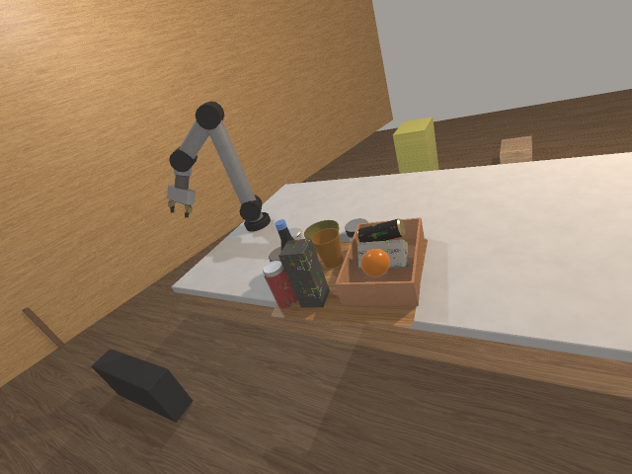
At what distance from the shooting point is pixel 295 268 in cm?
85.5

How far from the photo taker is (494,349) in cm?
161.4

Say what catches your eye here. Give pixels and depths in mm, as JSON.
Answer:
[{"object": "can", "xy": [381, 231], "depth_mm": 951}, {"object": "jar", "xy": [279, 284], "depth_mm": 908}, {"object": "cup", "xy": [329, 249], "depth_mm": 1010}, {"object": "box", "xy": [304, 273], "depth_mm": 856}]

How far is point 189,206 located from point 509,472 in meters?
1.592

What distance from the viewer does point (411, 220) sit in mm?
1020

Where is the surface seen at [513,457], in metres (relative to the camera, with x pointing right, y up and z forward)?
(0.733, -0.821, 1.229)

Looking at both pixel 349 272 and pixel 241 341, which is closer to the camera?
pixel 349 272

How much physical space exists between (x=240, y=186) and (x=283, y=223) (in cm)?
55.6

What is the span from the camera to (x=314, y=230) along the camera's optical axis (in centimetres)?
124.4

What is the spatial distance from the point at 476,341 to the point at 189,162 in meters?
1.610

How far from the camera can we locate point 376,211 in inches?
50.47

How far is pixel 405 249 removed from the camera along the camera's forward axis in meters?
0.910

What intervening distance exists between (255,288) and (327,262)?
25.5cm

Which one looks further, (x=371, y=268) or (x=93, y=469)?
(x=93, y=469)

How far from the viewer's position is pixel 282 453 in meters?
1.490

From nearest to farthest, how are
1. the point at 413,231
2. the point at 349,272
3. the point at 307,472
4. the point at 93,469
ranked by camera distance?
1. the point at 349,272
2. the point at 413,231
3. the point at 307,472
4. the point at 93,469

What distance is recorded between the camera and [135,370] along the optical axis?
1.805 meters

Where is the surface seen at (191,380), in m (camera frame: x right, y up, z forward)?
(-0.765, -0.880, 2.024)
